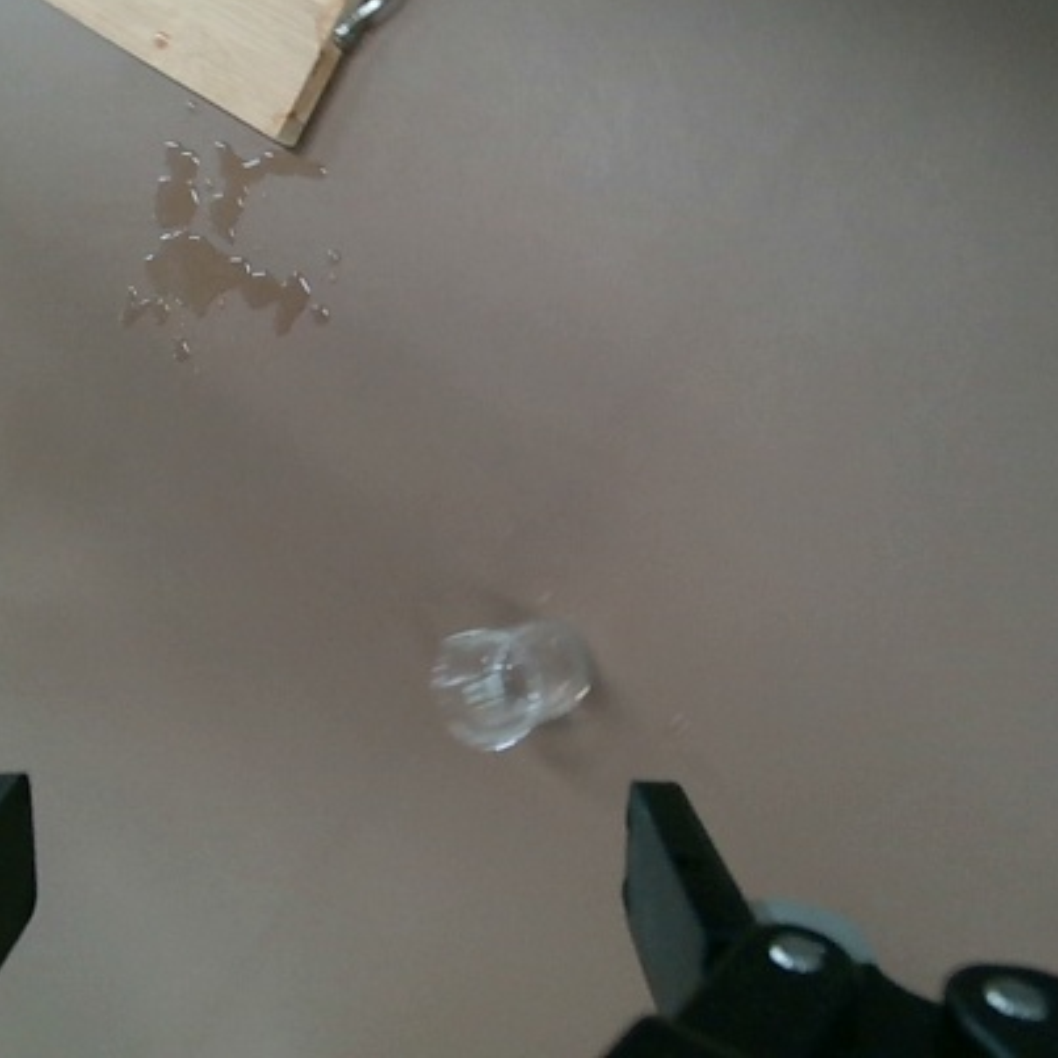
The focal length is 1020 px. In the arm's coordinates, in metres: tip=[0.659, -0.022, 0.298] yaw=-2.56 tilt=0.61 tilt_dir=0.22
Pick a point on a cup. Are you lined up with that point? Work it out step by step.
Cup: pixel (513, 678)
Going straight down, the gripper lands at: (775, 624)
Gap right in the picture ≈ -0.119 m
Gap up in the picture ≈ -0.030 m
Picture right, in the arm's axes = (cos(yaw), sin(yaw)) = (cos(-2.56), sin(-2.56)) = (-0.836, -0.549)
Picture up, in the arm's axes = (-sin(yaw), cos(yaw)) = (0.549, -0.836)
Move = gap right · picture right + gap up · picture up = -0.119 · (-0.836, -0.549) + (-0.030) · (0.549, -0.836) = (0.083, 0.090) m
New position = tip + move = (0.659, -0.022) + (0.083, 0.090) = (0.742, 0.068) m
Distance to move = √(0.083² + 0.090²) = 0.122 m
Lined up (within 0.02 m)? 0.122 ≥ 0.02, so no
